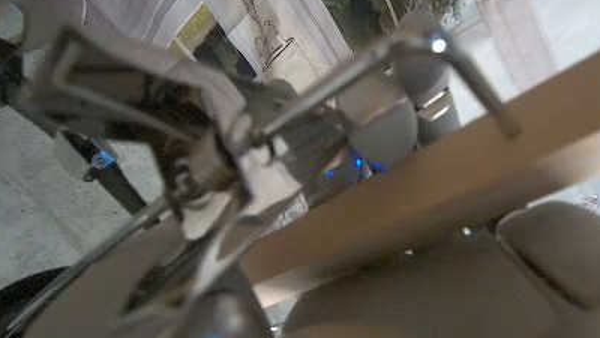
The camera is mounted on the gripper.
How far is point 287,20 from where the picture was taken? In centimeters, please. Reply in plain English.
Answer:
Its depth is about 43.1 centimetres.
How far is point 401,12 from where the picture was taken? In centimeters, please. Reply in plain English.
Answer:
Its depth is about 33.4 centimetres.
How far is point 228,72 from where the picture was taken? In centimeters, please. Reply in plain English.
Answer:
Its depth is about 57.9 centimetres.
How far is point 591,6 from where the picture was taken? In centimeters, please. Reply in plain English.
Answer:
Its depth is about 24.6 centimetres.
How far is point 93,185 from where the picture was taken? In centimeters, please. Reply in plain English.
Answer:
Its depth is about 81.2 centimetres.
